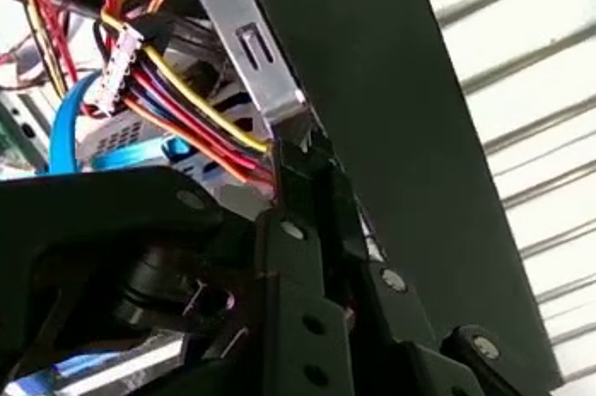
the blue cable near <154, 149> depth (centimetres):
27.4
